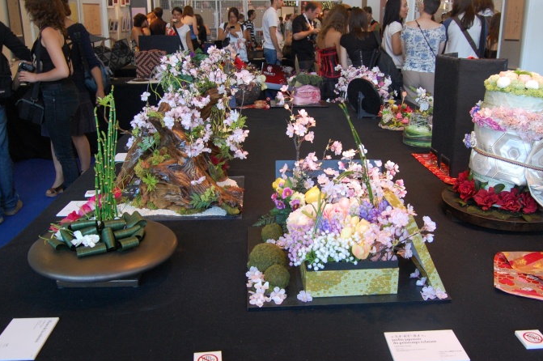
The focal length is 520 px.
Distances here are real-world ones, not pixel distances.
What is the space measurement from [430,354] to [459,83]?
1.36 metres

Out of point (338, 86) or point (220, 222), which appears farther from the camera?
point (338, 86)

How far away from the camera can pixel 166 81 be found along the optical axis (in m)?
2.08

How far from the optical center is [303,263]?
1.30 meters

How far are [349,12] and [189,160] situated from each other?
3.17 m

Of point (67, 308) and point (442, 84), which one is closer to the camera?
point (67, 308)

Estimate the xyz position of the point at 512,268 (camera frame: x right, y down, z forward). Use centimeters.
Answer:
(68, 25, 143)

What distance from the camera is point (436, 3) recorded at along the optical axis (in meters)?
3.84

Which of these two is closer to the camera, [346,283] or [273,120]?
[346,283]

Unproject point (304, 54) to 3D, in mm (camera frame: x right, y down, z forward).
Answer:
(420, -1590, 6474)

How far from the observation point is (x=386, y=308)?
1.24 meters

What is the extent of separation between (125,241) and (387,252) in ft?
2.17

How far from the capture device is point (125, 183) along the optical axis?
2.01 m

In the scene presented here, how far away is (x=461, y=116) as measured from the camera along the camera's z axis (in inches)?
84.3

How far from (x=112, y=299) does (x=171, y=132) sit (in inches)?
29.6

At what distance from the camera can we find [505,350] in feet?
3.55

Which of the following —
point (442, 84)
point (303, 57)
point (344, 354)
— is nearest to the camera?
point (344, 354)

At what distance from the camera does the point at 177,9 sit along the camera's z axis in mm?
7523

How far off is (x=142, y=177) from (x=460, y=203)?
44.8 inches

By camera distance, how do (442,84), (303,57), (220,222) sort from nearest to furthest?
(220,222) → (442,84) → (303,57)

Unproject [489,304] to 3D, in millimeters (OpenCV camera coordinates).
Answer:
(541, 307, 1265)

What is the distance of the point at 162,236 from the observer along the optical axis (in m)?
1.42

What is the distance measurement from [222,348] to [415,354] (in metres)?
0.40
